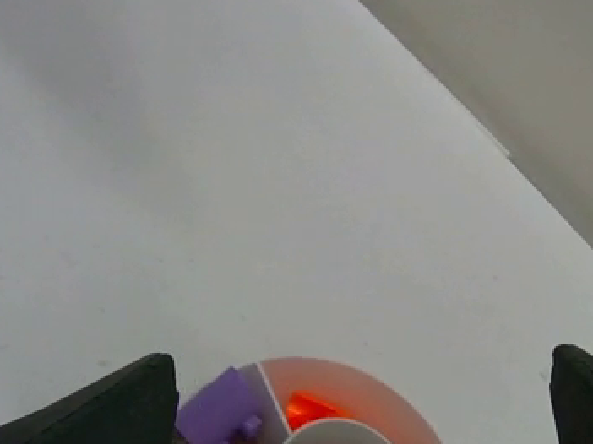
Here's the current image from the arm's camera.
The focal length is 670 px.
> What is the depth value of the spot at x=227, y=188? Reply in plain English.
The distance from the camera to the spot at x=227, y=188 is 50.3 cm.
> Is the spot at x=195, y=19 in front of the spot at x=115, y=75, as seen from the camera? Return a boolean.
False
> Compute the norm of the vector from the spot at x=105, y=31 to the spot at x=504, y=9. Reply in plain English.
The segment joining the spot at x=105, y=31 and the spot at x=504, y=9 has a length of 36.9 cm.
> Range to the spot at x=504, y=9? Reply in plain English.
The spot at x=504, y=9 appears at a camera distance of 65.4 cm.
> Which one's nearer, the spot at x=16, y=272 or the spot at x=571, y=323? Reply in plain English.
Weighing the spot at x=16, y=272 against the spot at x=571, y=323 for camera distance, the nearer is the spot at x=16, y=272.
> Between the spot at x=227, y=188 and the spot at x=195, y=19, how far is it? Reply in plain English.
The distance of the spot at x=195, y=19 from the spot at x=227, y=188 is about 19.5 cm.
